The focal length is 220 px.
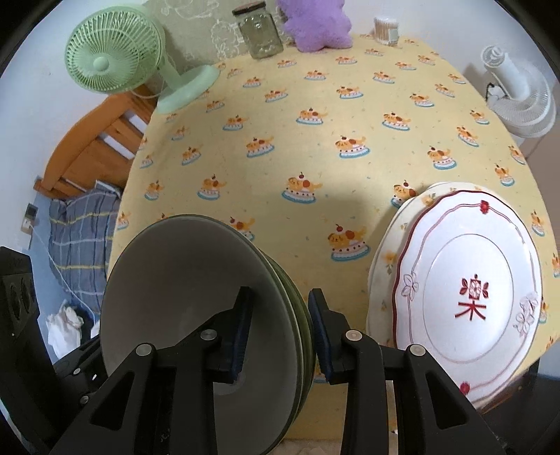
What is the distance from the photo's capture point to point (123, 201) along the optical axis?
1.029 feet

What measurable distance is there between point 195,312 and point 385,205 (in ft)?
0.639

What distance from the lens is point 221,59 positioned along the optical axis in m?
0.401

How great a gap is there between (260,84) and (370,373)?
41.6cm

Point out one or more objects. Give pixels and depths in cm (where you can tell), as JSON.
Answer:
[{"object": "yellow table", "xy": [315, 157], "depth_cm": 23.4}, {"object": "green fan", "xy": [112, 52]}, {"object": "cotton-swab tub", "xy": [385, 29]}, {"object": "white floor fan", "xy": [517, 91]}, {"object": "purple plush toy", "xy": [315, 25]}, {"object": "glass jar", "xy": [260, 31]}]

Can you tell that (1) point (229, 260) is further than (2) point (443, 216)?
No

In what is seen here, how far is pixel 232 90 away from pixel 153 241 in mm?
360

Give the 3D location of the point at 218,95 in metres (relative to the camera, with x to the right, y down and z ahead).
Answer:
(-0.114, -0.278, 0.335)

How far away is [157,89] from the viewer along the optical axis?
442mm

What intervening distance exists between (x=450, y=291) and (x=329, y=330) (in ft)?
0.441

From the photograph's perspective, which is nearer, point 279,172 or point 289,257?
point 289,257

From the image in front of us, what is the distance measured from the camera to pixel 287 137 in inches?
9.99

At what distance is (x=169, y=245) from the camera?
0.366ft

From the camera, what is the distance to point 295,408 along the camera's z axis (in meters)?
0.064

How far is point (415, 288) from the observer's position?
5.15 inches

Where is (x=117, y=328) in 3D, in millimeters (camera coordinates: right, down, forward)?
(-105, 57, 103)

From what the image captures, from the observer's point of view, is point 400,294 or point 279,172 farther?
point 279,172

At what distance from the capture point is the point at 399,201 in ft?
0.635
